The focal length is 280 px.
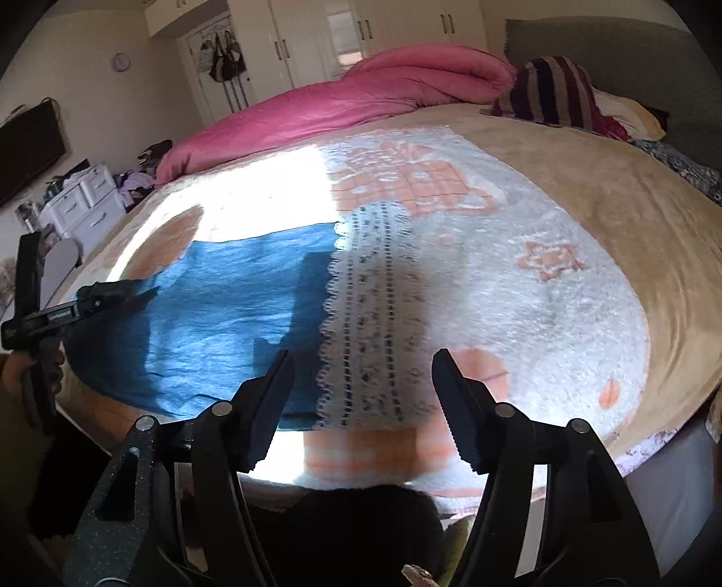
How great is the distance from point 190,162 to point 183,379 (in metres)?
1.05

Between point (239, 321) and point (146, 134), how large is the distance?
9.651 ft

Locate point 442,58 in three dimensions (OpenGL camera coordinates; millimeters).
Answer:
(340, 962, -830)

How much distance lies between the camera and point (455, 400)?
0.08 metres

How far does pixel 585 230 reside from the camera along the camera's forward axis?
214 millimetres

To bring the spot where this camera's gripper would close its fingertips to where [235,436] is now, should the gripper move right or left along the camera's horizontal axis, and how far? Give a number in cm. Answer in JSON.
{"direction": "left", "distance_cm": 3.6}

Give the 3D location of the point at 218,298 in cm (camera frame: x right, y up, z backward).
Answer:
(-14.2, -1.1, -25.0)

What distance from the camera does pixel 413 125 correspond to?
70.7cm

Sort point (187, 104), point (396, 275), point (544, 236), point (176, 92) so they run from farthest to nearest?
1. point (187, 104)
2. point (176, 92)
3. point (544, 236)
4. point (396, 275)

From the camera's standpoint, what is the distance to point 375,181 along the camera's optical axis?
39.3cm

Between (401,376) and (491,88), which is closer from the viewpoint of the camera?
(401,376)

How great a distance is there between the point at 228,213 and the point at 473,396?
0.49 m

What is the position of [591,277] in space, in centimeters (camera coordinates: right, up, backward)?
(19.3, 0.9, -17.4)

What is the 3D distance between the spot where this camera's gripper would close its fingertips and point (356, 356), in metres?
0.04

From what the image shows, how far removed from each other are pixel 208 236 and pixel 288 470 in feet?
1.24

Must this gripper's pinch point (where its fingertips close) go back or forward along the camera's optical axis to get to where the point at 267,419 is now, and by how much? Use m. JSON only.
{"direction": "back", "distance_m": 0.052}

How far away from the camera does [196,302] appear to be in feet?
0.82

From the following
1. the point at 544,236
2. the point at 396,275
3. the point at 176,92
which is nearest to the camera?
the point at 396,275

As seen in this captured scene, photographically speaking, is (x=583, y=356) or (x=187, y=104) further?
(x=187, y=104)

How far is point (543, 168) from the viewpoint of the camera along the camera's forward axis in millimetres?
354

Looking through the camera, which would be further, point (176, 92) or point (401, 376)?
point (176, 92)

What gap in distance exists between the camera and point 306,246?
269mm

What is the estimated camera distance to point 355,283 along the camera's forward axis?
20.5 cm

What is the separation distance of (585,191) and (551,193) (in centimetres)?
7.1

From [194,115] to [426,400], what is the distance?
392.5 centimetres

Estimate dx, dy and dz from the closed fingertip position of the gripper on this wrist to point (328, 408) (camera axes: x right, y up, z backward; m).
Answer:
(-0.020, -0.034, -0.022)

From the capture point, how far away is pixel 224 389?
176 millimetres
